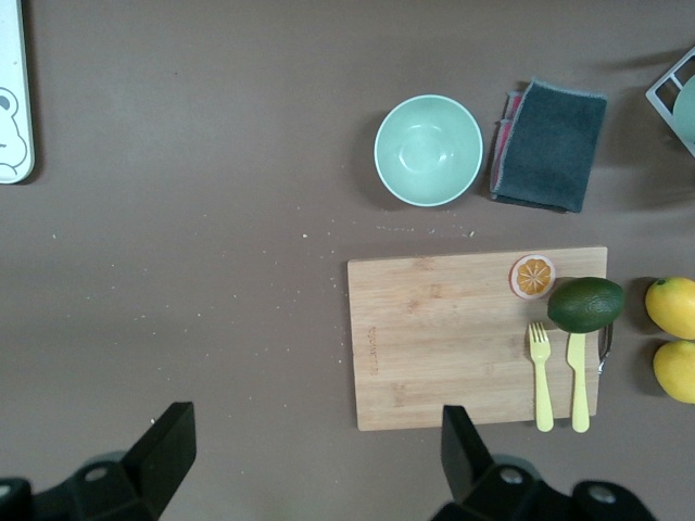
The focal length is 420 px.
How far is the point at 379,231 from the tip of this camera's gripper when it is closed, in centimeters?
38.3

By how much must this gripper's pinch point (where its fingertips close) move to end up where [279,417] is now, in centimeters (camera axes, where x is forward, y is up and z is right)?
(41.8, -15.6, -8.7)

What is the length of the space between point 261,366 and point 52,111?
409 mm

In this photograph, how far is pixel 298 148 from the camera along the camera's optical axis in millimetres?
513

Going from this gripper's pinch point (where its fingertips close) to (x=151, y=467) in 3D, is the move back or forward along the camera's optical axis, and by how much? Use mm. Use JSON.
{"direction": "back", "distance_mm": 47}

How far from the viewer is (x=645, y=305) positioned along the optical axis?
21.52 inches

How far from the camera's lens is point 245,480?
0.602 m

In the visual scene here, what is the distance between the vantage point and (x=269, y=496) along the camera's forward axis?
0.607 meters

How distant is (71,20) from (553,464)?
2.772 ft

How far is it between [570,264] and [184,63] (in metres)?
0.531

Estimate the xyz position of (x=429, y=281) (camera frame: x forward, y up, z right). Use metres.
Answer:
(0.530, -0.025, 0.100)

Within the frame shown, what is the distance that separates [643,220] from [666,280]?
0.078 meters

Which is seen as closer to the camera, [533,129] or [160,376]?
[533,129]

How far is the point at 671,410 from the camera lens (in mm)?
576

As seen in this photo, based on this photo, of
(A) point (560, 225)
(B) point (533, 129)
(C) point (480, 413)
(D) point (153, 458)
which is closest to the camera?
(D) point (153, 458)

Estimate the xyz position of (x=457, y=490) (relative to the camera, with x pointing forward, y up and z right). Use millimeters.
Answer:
(125, -69, 32)

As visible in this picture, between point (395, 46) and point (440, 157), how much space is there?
14.1cm

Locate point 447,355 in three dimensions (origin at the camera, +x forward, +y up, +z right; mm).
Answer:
(550, -122, 128)

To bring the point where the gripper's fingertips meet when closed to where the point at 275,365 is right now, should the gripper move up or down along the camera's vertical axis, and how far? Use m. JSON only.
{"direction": "down", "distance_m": 0.079}

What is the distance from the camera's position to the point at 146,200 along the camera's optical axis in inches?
20.67

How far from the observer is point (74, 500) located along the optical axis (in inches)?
3.79

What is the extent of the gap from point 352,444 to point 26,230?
51.6cm

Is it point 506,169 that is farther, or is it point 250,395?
point 250,395

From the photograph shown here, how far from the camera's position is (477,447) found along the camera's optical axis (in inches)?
4.66

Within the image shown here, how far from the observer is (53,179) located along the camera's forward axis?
52.0 centimetres

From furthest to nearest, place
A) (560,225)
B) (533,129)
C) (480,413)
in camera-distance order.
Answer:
(480,413) → (560,225) → (533,129)
